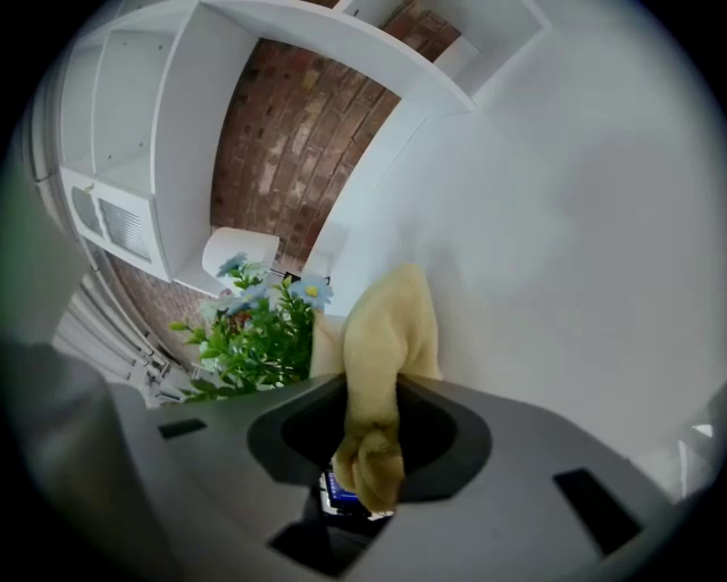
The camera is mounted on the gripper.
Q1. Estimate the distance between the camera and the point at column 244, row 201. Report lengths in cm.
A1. 52.6cm

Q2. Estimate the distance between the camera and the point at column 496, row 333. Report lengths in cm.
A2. 10.0cm

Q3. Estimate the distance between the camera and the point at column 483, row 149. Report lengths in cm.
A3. 14.7cm

